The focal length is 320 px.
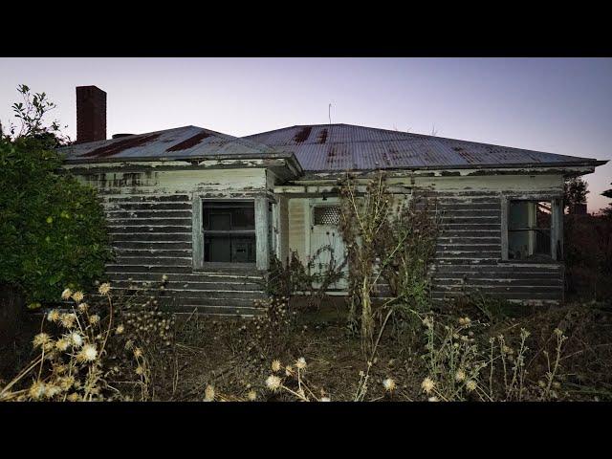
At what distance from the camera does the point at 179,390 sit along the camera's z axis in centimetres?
354

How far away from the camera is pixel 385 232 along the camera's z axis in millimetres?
5016

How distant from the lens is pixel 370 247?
4.48 metres

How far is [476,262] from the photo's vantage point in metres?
7.52

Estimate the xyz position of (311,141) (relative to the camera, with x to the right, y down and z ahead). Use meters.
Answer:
(0.18, -3.01, 11.02)

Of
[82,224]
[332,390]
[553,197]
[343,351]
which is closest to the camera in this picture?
[332,390]

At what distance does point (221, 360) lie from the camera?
14.8ft

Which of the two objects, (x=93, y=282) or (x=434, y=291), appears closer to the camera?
(x=93, y=282)

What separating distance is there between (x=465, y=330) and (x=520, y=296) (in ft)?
11.2

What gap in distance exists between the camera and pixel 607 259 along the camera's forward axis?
38.5ft

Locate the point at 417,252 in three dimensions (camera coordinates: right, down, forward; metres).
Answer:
(1.70, 0.36, 4.95)

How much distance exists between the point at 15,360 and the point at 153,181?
12.1 ft

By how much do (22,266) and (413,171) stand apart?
24.9ft

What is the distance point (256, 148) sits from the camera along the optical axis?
19.9ft

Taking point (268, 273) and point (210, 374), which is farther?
point (268, 273)

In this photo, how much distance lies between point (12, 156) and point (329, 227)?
21.4 feet

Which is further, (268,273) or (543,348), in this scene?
(268,273)

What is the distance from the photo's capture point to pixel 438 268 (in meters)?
7.61

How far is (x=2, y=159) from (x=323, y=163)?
6.27 metres

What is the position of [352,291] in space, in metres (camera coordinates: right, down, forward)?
(0.72, 0.96, 5.03)

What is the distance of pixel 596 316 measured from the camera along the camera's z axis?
434cm

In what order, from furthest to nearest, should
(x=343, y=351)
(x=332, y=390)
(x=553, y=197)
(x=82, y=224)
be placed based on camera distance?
(x=553, y=197), (x=82, y=224), (x=343, y=351), (x=332, y=390)

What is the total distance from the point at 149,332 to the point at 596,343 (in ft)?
17.6
